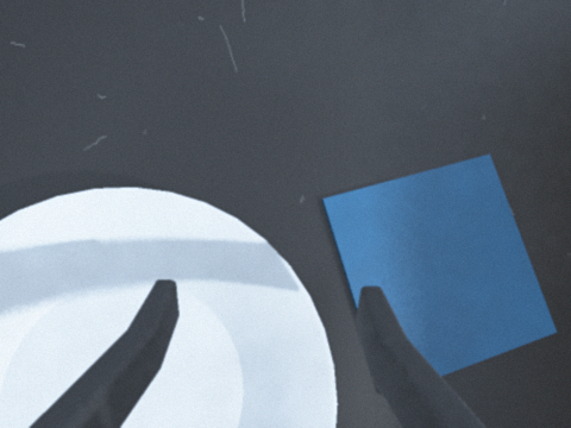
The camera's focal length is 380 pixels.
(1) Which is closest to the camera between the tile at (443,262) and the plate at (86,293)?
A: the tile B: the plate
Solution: B
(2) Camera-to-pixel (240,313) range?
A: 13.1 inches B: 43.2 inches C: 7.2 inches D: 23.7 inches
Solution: C
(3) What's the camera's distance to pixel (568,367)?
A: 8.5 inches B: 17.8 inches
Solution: A
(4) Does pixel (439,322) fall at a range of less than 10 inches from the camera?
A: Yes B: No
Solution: A
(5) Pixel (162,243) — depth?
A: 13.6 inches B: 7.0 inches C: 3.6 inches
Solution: B
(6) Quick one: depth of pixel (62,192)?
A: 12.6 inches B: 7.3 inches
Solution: B
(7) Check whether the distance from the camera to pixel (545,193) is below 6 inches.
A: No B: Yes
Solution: A
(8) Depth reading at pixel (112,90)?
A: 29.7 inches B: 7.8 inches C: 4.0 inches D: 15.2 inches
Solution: B
